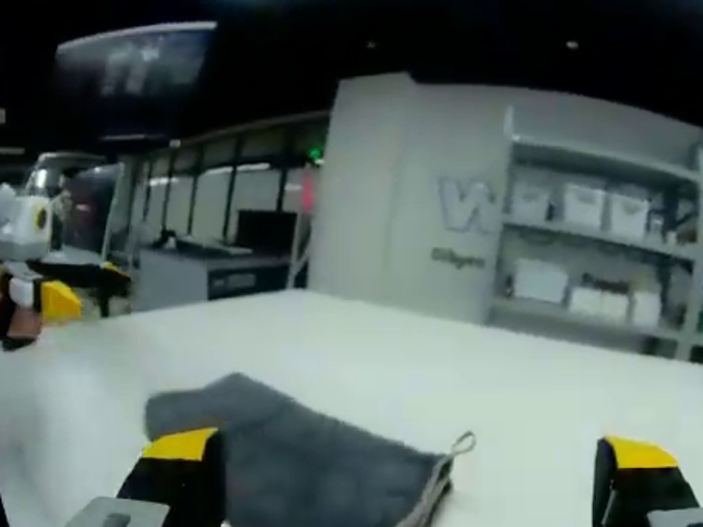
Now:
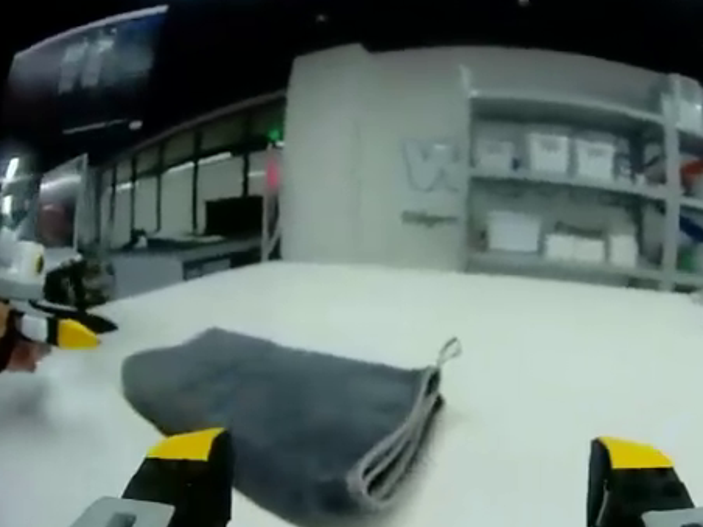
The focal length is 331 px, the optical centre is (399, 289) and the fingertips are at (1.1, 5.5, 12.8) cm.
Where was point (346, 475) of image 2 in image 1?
out of view
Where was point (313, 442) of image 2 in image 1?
[327, 518]
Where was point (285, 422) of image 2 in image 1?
[303, 494]
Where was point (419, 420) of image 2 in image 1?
[427, 507]
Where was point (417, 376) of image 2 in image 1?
[430, 462]
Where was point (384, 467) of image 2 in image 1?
out of view
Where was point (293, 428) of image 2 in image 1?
[310, 501]
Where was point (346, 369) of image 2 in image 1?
[363, 443]
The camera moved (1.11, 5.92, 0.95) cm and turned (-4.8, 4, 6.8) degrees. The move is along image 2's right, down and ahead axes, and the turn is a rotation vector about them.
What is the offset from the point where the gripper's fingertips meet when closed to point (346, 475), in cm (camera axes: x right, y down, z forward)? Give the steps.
Match in image 1: out of view, so can't triangulate
Estimated depth ≈ 17.2 cm
Right of the camera ≈ -3.2 cm
Down from the camera ≈ 11.0 cm
Offset = (right, down, depth) − fingertips = (-3.2, 11.0, 17.2) − (1.1, 5.5, 12.8) = (-4.3, 5.5, 4.4) cm
Between the fingers? no
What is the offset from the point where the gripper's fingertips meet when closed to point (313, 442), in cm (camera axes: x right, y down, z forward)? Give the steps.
Match in image 1: (327, 518)
Lens distortion: too large to triangulate
Estimated depth ≈ 20.8 cm
Right of the camera ≈ -6.1 cm
Down from the camera ≈ 10.7 cm
Offset = (right, down, depth) − fingertips = (-6.1, 10.7, 20.8) − (1.1, 5.5, 12.8) = (-7.2, 5.2, 8.0) cm
Between the fingers? no
